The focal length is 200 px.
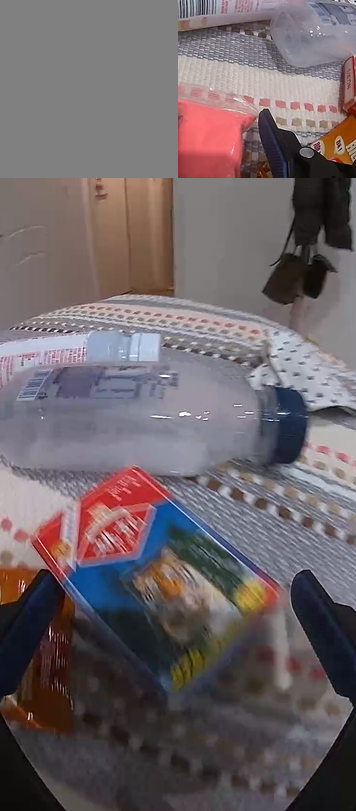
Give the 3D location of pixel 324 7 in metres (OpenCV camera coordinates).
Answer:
(0.056, -0.071, 0.164)

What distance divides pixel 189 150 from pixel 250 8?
11.5 cm

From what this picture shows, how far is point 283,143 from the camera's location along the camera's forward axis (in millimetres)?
91

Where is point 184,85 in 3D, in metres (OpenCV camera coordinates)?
(-0.059, -0.002, 0.134)

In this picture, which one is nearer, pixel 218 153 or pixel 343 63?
pixel 218 153

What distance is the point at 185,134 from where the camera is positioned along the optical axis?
0.100 meters

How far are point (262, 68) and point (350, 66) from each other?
0.091 meters

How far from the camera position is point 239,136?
0.354ft

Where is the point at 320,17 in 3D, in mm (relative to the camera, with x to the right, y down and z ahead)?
(47, -58, 155)

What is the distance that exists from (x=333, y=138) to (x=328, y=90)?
5.0 centimetres

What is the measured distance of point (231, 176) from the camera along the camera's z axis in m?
0.094

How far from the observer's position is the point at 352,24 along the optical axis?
171 mm

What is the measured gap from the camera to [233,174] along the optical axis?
0.311 ft

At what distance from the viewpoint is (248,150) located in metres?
0.130

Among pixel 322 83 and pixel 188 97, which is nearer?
pixel 188 97

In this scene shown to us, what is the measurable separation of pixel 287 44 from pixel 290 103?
0.048 metres

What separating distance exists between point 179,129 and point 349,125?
0.136m

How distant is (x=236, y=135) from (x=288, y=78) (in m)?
0.083

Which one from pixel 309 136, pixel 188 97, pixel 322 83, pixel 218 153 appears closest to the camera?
pixel 218 153

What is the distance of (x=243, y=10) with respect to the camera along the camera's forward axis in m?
0.149

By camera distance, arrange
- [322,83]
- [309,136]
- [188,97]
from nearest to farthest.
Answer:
1. [188,97]
2. [309,136]
3. [322,83]

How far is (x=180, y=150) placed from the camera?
9.5cm

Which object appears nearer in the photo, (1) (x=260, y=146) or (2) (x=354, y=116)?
(1) (x=260, y=146)
